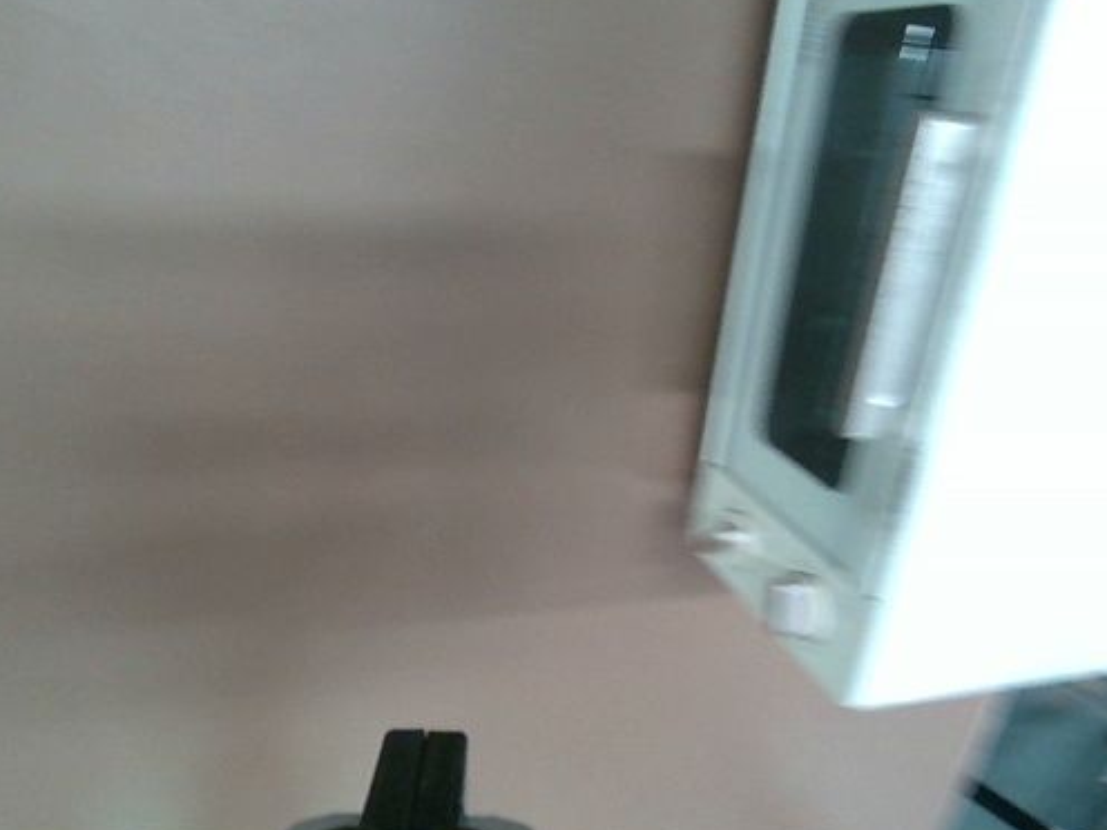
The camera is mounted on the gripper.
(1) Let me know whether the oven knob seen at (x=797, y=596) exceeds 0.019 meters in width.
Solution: yep
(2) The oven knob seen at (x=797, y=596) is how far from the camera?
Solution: It's roughly 456 millimeters from the lens.
